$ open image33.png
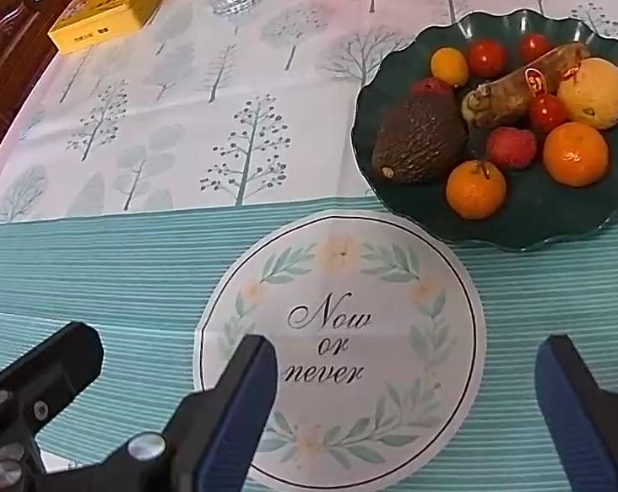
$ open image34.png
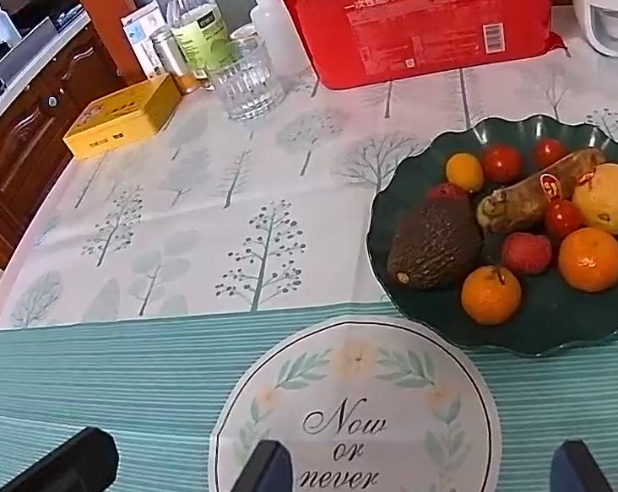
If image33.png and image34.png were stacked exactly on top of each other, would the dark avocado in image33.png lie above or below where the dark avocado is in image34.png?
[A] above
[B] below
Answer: [A] above
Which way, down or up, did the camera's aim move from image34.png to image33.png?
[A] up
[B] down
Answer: [B] down
